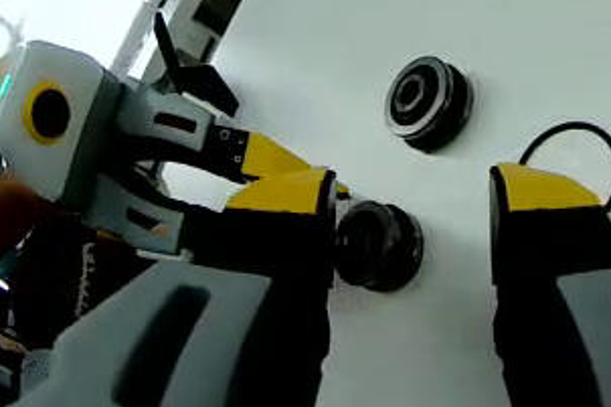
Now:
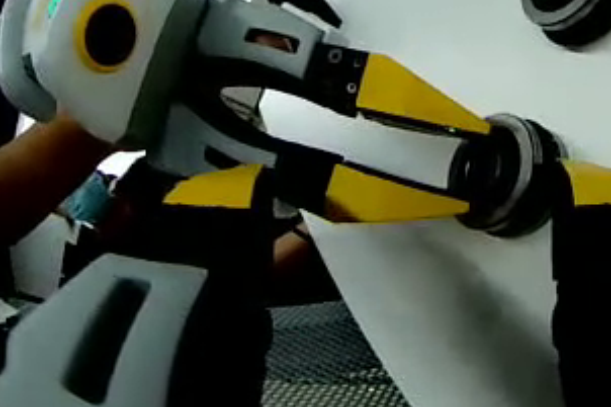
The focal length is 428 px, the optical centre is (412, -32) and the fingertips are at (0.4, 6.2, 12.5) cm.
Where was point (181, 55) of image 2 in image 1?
[104, 132]
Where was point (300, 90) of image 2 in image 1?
[198, 162]
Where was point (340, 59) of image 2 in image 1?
[228, 137]
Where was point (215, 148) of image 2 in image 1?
[135, 209]
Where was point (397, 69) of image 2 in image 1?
[273, 146]
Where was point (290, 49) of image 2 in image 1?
[189, 129]
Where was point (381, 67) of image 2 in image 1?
[260, 144]
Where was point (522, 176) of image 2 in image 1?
[383, 247]
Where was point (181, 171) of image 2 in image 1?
[109, 227]
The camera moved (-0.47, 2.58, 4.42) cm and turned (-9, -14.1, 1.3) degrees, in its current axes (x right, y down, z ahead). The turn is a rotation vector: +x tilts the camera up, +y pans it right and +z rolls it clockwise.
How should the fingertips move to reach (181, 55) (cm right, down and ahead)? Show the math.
Match in image 1: (104, 132)
Lens distortion: too large to triangulate
Depth by eye ~ 15.8 cm
Right of the camera ~ -9.7 cm
Down from the camera ~ 3.6 cm
Offset = (right, down, depth) - fingertips = (-9.7, 3.6, 15.8) - (0.4, 6.2, 12.5) = (-10.1, -2.6, 3.3) cm
Between the fingers? no
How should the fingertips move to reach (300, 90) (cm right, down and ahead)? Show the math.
Match in image 1: (198, 162)
Lens distortion: too large to triangulate
Depth by eye ~ 15.2 cm
Right of the camera ~ -4.2 cm
Down from the camera ~ 4.6 cm
Offset = (right, down, depth) - fingertips = (-4.2, 4.6, 15.2) - (0.4, 6.2, 12.5) = (-4.6, -1.6, 2.7) cm
Between the fingers? no
